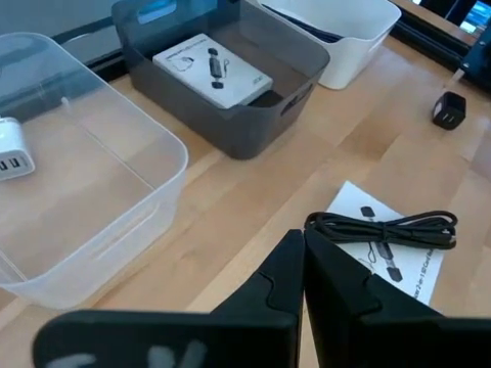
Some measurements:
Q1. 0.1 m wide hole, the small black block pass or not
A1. yes

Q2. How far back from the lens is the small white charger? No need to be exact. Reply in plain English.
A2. Looking through the camera, the small white charger is about 0.26 m away.

